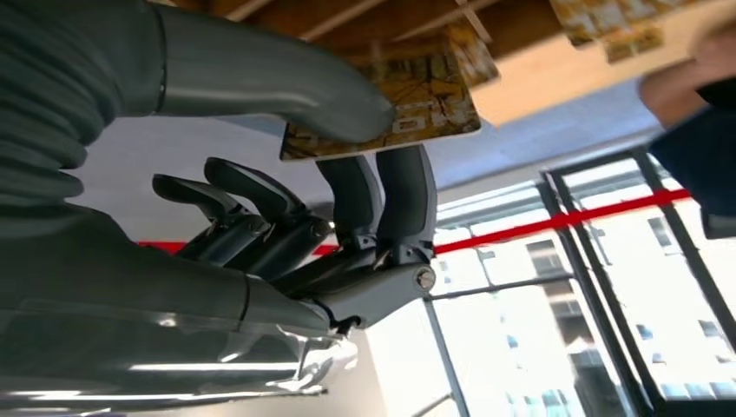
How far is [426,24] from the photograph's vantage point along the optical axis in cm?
16.2

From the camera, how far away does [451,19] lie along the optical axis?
168mm
